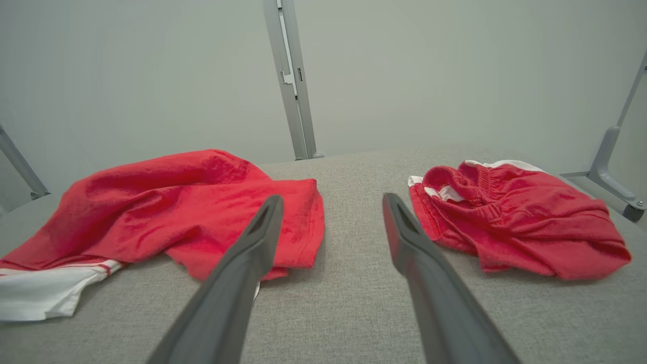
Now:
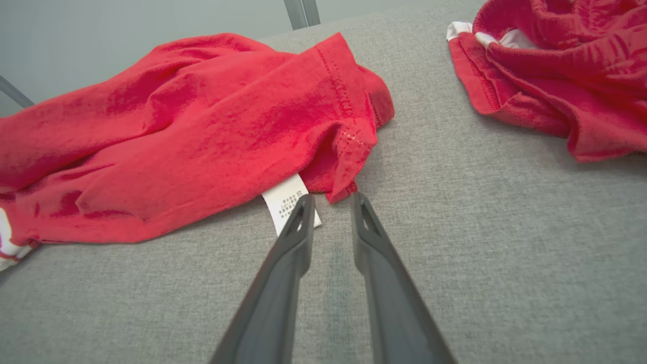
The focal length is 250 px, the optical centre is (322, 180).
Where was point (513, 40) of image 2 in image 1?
[447, 192]
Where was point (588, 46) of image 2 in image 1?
[478, 209]
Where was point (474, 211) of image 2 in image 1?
hidden
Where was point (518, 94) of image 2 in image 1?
[448, 230]
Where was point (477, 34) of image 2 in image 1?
[425, 188]
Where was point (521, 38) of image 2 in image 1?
[452, 191]
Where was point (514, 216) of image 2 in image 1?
hidden
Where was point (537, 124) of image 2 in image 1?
[459, 249]
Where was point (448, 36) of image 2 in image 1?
[408, 183]
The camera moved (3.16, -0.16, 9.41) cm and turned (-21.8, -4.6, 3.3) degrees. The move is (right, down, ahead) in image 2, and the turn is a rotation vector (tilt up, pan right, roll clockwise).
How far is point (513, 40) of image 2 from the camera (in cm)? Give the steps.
Same point in image 1: (447, 192)
Lens distortion: too large to triangulate
Depth by eye ≈ 17.9 cm
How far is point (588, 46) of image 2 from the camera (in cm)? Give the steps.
Same point in image 1: (478, 209)
Lens distortion: too large to triangulate
Depth by eye ≈ 11.0 cm
